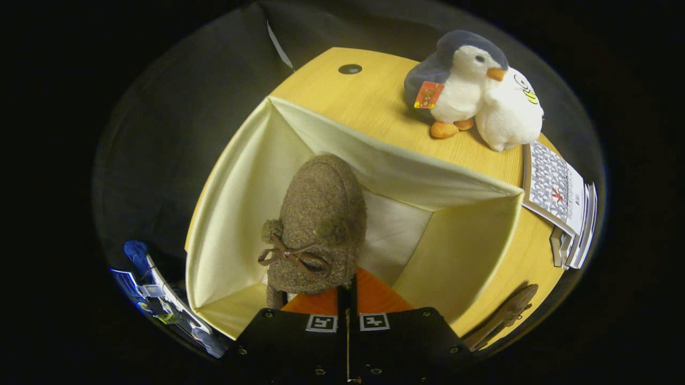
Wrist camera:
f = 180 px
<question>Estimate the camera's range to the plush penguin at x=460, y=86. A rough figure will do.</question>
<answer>0.15 metres</answer>
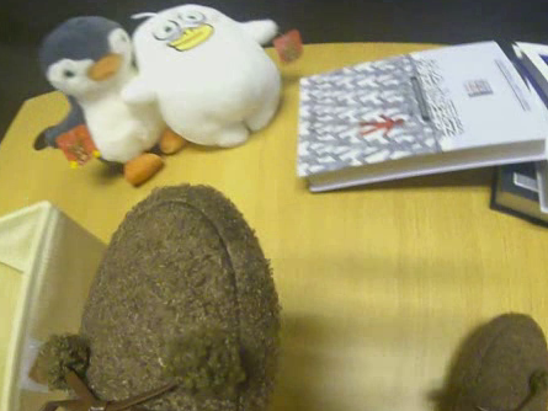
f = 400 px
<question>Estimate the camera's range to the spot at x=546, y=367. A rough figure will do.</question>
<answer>0.23 metres</answer>
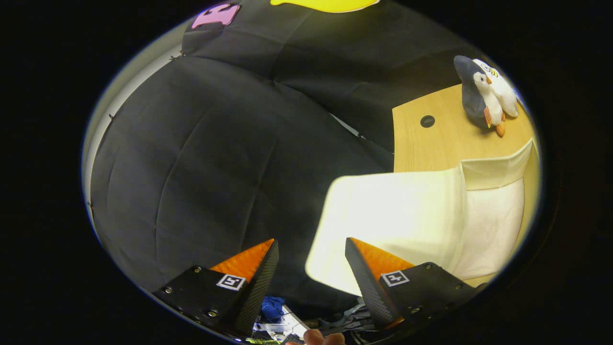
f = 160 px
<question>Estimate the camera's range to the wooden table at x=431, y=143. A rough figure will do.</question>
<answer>0.37 metres</answer>
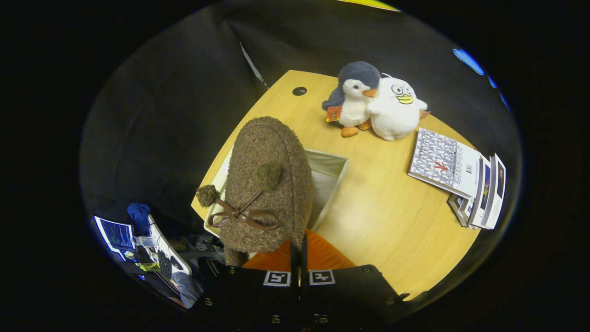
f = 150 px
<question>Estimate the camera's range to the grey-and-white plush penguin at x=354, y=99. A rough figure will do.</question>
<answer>0.30 metres</answer>
